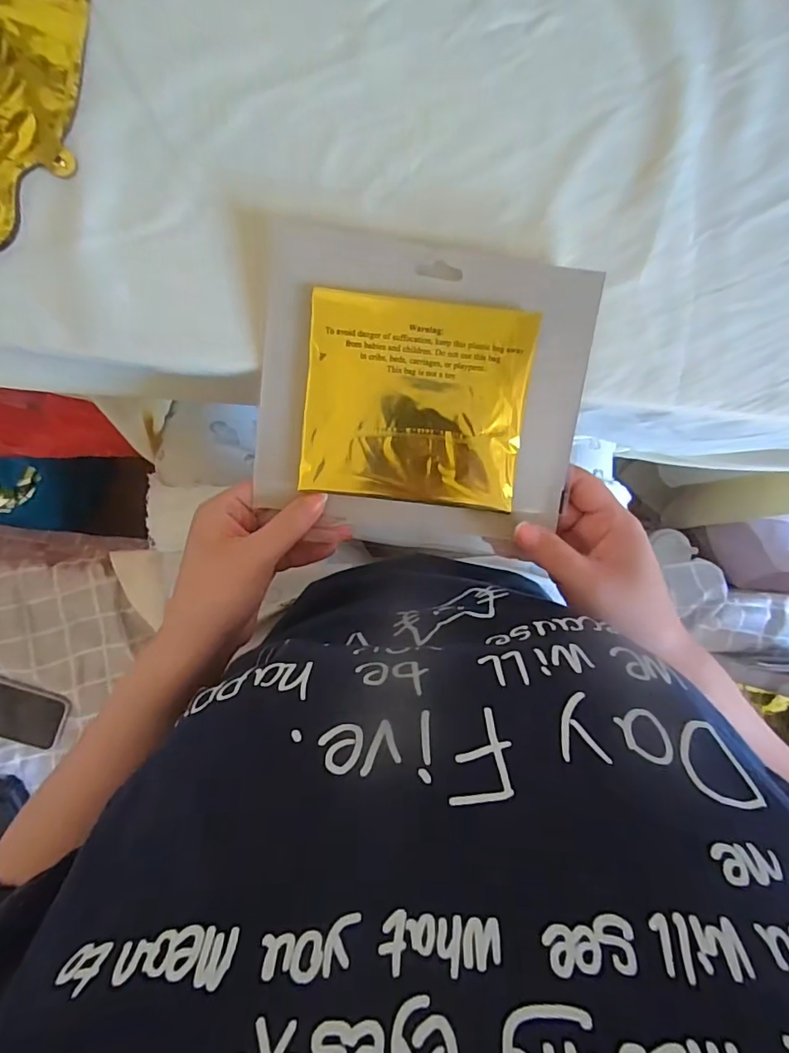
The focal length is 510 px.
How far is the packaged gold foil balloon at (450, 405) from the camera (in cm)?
30.6
